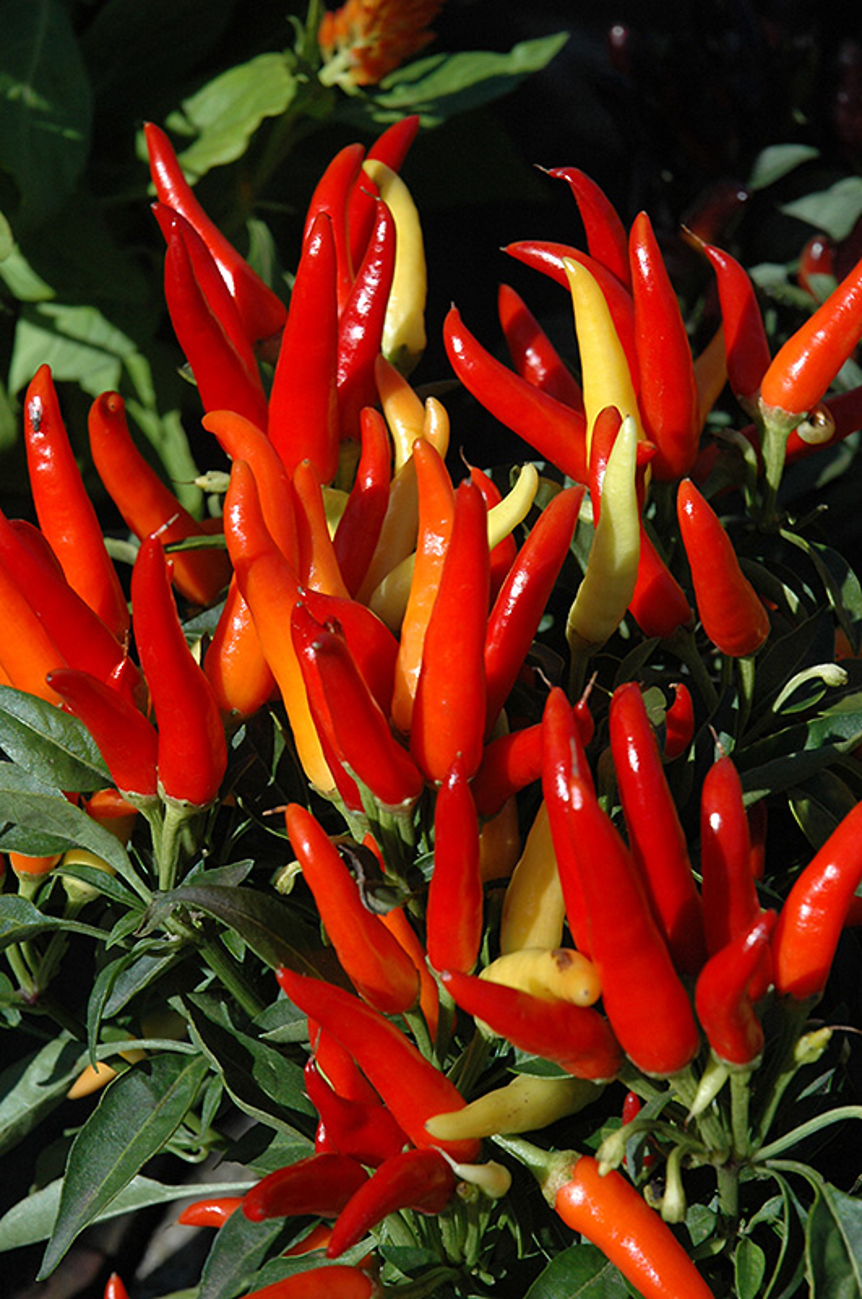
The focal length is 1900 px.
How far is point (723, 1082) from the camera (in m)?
0.302
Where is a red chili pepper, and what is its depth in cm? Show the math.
Pixel: (456, 648)
Edges: (440, 778), (469, 483)
Apparent size = √((469 - 440)² + (778 - 483)²) = 296 px
Actual size ≈ 4.9 cm
Distance from the camera = focal length · actual size / apparent size = 1900 · 4.9 / 296 = 31.5 cm
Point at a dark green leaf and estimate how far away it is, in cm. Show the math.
Pixel: (122, 1142)
Edges: (39, 1278), (182, 1056)
Apparent size = √((182 - 39)² + (1278 - 1056)²) = 264 px
Actual size ≈ 4.7 cm
Distance from the camera = focal length · actual size / apparent size = 1900 · 4.7 / 264 = 33.8 cm
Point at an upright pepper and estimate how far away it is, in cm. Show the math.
Pixel: (67, 505)
Edges: (28, 385), (119, 638)
Apparent size = √((119 - 28)² + (638 - 385)²) = 269 px
Actual size ≈ 5.0 cm
Distance from the camera = focal length · actual size / apparent size = 1900 · 5.0 / 269 = 35.3 cm
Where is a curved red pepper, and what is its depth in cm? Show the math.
Pixel: (655, 827)
Edges: (619, 687), (693, 973)
Apparent size = √((693 - 619)² + (973 - 687)²) = 295 px
Actual size ≈ 4.6 cm
Distance from the camera = focal length · actual size / apparent size = 1900 · 4.6 / 295 = 29.6 cm
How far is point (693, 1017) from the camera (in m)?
0.300
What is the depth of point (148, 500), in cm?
38.7
